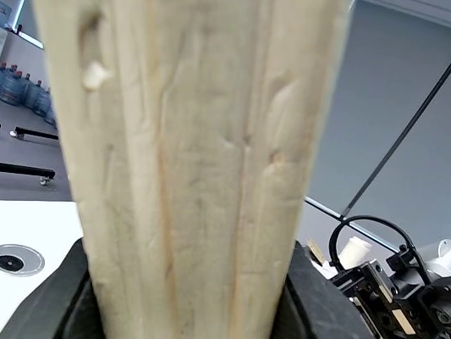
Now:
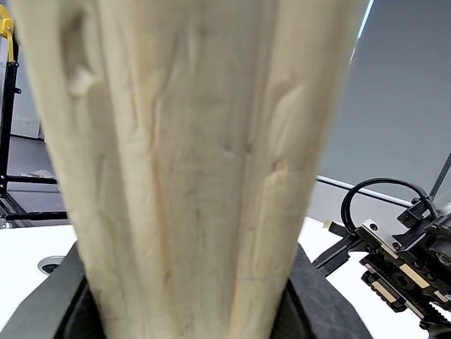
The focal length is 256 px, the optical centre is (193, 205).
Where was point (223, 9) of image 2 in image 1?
moved
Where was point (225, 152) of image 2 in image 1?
moved
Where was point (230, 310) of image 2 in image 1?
moved
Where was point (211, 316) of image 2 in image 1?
moved
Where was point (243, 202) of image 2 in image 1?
moved
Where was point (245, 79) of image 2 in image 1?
moved
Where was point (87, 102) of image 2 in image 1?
moved
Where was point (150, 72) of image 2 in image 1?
moved
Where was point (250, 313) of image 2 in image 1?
moved
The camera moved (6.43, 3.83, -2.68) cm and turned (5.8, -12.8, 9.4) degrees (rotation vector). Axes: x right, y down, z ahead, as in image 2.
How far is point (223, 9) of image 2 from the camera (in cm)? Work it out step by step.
In image 1: it moved, so can't triangulate
Depth by eye ~ 3.7 cm
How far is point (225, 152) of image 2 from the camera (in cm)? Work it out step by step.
In image 1: it moved, so can't triangulate
Depth by eye ~ 4.5 cm
